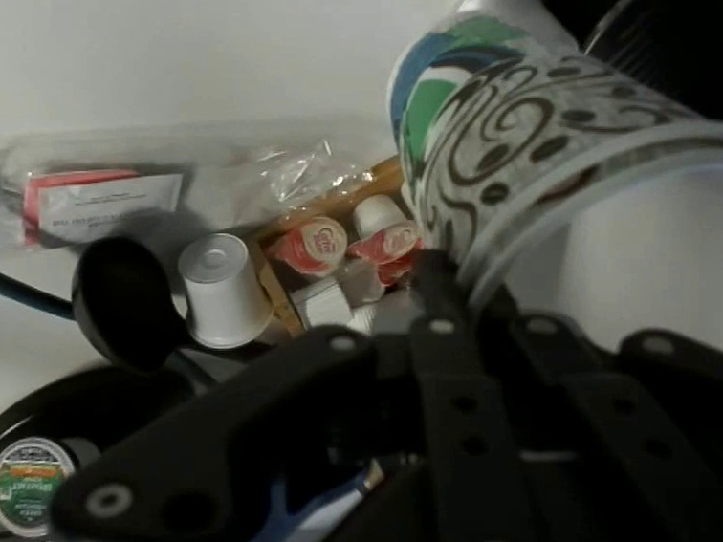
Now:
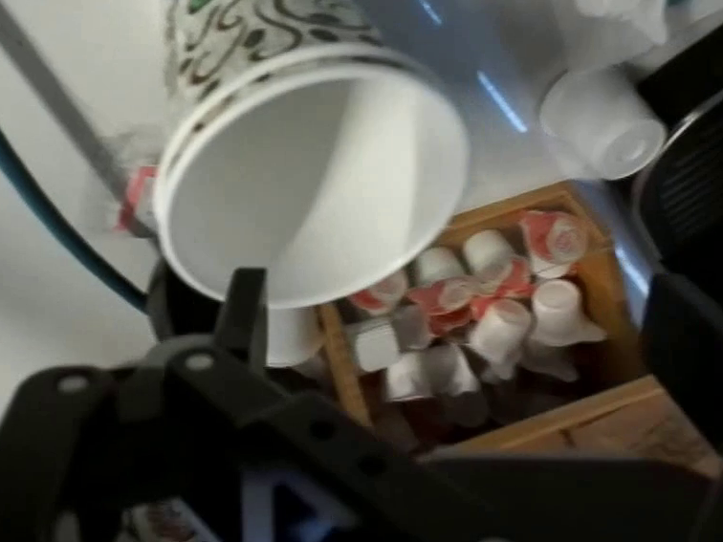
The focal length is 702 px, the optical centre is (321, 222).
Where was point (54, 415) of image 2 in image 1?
on the gripper
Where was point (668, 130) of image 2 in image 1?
[582, 40]
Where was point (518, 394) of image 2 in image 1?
hidden
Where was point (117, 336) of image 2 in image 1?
[63, 345]
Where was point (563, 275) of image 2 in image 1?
hidden
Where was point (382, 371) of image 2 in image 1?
hidden
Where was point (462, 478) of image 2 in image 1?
on the gripper
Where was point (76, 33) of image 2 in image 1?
out of view
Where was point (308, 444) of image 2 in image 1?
on the gripper
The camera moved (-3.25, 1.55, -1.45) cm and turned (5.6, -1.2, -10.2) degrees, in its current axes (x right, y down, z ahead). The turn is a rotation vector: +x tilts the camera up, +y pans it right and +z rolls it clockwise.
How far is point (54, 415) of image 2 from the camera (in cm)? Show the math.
Same point in image 1: it moves with the camera, so can't triangulate
Depth by eye ≈ 10.0 cm
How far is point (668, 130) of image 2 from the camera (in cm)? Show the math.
Same point in image 1: (582, 40)
Lens distortion: small
With the camera's turn undone = (582, 40) rotated by (-5.6, 1.2, 10.2) degrees = (616, 160)
Disparity in x = 616 - 668 = -52 px
Pixels from centre = 616 - 321 = 295 px
Depth = (focal length * move right - pixels from centre * move ahead) / disparity = (702 * (-3.25) - 295 * (-1.45)) / (-52) = (-2281.5 - (-427.75)) / (-52) = -1853.75 / (-52) = 35.6 cm
